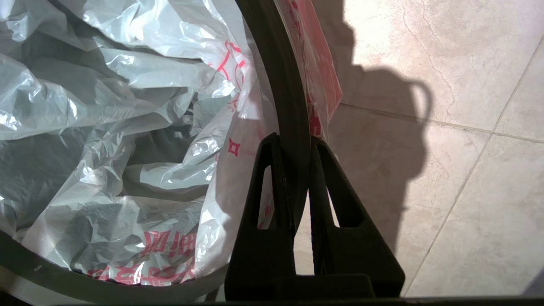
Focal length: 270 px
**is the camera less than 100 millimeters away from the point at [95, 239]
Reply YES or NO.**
NO.

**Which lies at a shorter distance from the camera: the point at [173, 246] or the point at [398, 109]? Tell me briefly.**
That would be the point at [173, 246].

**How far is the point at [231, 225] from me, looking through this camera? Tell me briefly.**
Estimated at 160 millimeters.

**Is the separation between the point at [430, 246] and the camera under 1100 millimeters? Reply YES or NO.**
YES.

